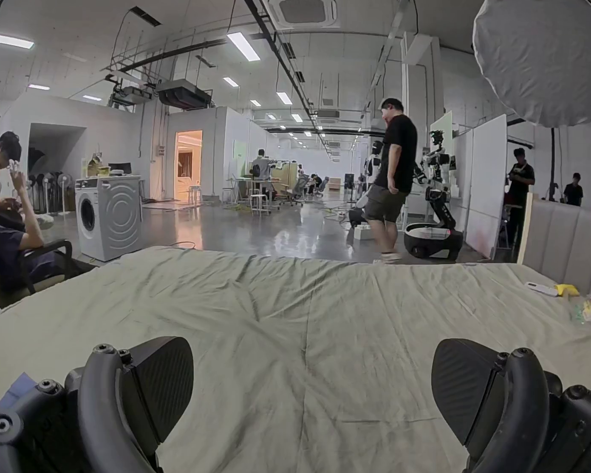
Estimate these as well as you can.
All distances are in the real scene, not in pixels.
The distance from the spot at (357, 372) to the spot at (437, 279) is 0.602 metres.
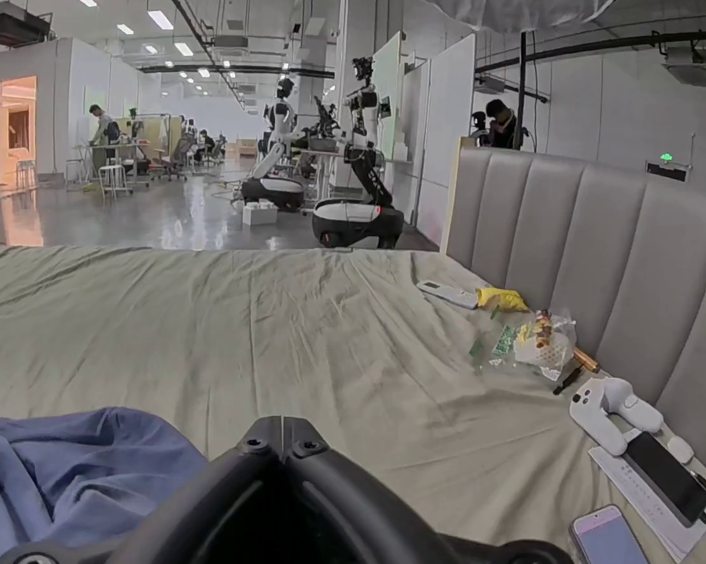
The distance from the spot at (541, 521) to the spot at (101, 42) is 8.888 metres.
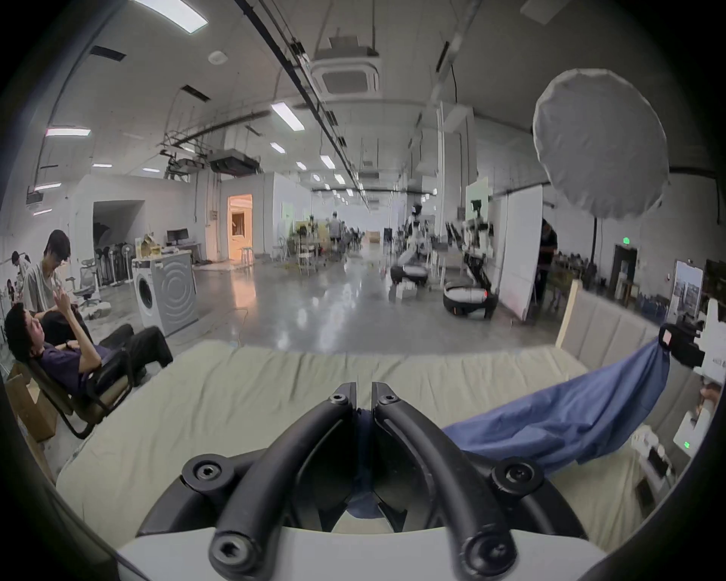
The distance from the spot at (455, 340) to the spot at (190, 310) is 2.957 metres.
